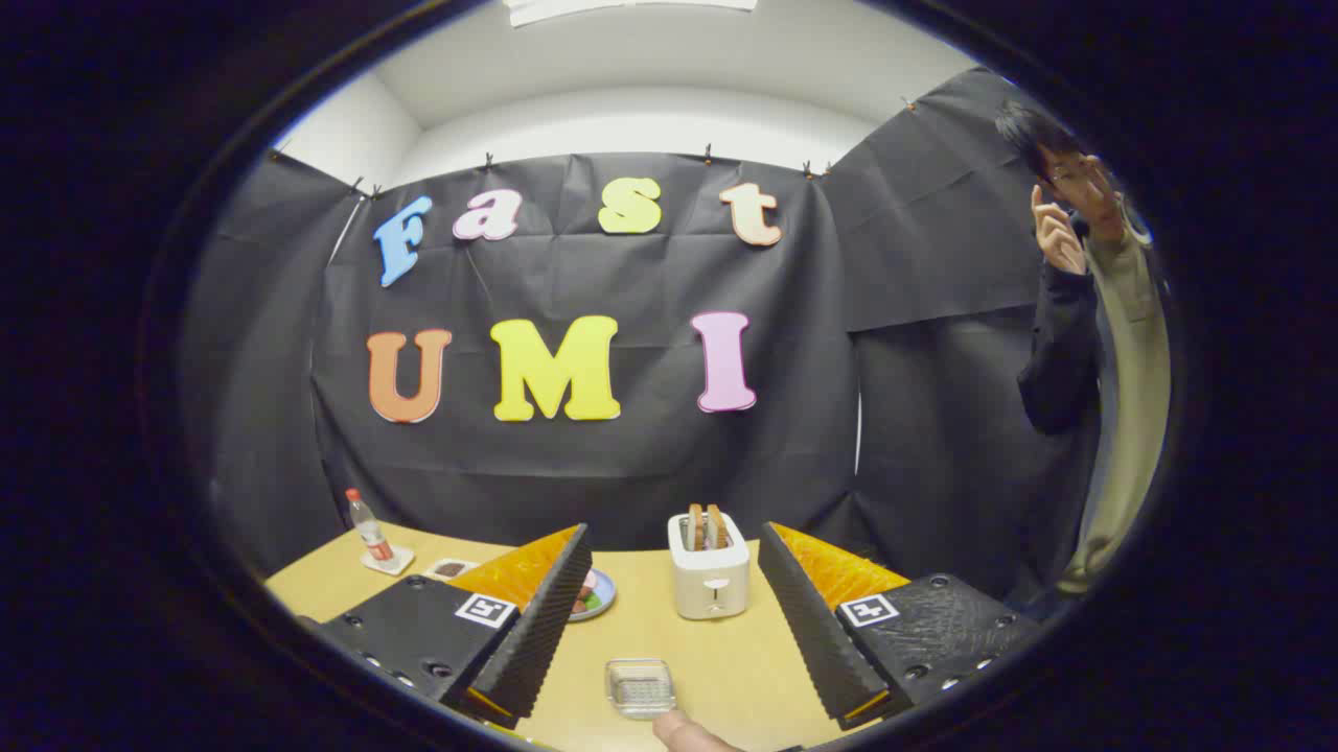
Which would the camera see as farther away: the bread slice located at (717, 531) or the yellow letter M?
the yellow letter M

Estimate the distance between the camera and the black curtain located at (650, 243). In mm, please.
921 mm

